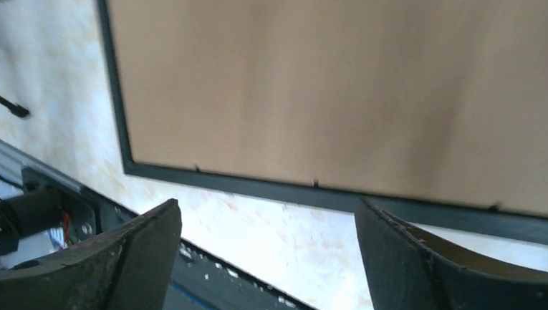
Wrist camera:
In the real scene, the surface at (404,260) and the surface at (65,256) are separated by 9.4 cm, point to point.
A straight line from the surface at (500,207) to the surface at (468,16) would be 11.8 cm long.
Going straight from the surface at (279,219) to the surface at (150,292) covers 17.6 cm.
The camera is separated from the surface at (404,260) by 9.2 cm.
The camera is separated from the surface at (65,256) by 7.8 cm.
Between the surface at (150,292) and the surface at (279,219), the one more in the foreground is the surface at (150,292).
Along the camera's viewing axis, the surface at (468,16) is 18.0 cm out.
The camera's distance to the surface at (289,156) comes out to 25.7 cm.
